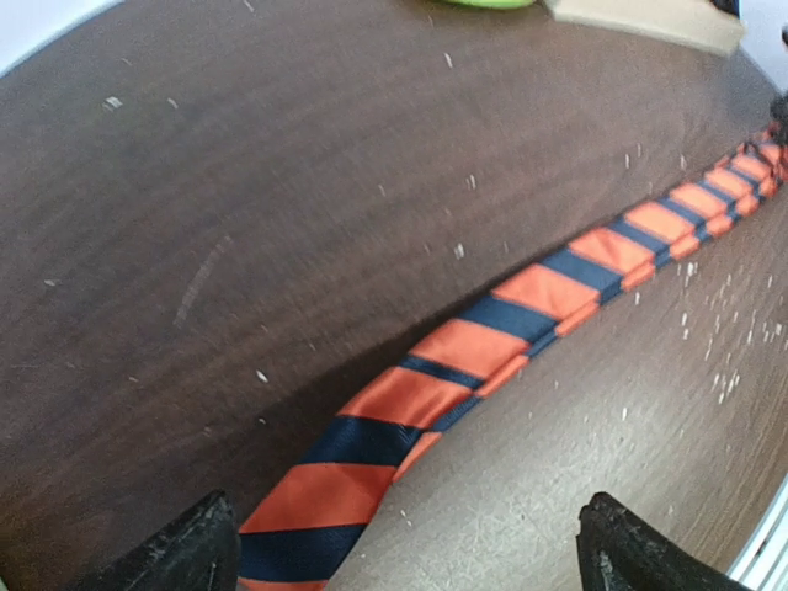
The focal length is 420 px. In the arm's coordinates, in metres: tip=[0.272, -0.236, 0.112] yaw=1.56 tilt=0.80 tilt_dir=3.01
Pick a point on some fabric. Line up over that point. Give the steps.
Fabric: pixel (304, 528)
Going straight down, the gripper lands at: (385, 494)
Gap right in the image: about -0.035 m
Gap up in the image: about -0.016 m
Image right, in the arm's axes = (cos(yaw), sin(yaw)) = (cos(1.56), sin(1.56)) = (0.011, 1.000)
Image up, in the arm's axes = (-sin(yaw), cos(yaw)) = (-1.000, 0.011)
Move = gap right * image right + gap up * image up = -0.035 * (0.011, 1.000) + (-0.016) * (-1.000, 0.011) = (0.016, -0.035) m
Target = tip + move = (0.272, -0.236) + (0.016, -0.035) = (0.288, -0.271) m
Length of the move = sqrt(0.016^2 + (-0.035)^2) = 0.038 m
Lined up already (within 0.02 m)? 0.038 >= 0.02, so no
